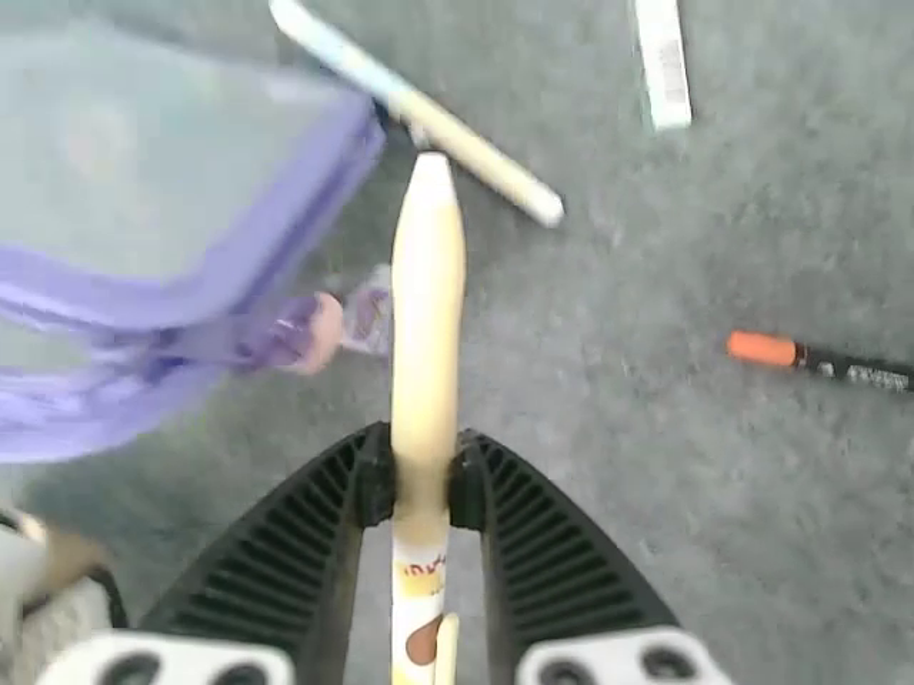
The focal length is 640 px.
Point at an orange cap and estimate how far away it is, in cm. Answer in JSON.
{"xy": [760, 348], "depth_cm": 27.6}
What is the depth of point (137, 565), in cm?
28.7
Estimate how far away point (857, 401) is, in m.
0.278
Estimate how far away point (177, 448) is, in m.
0.288
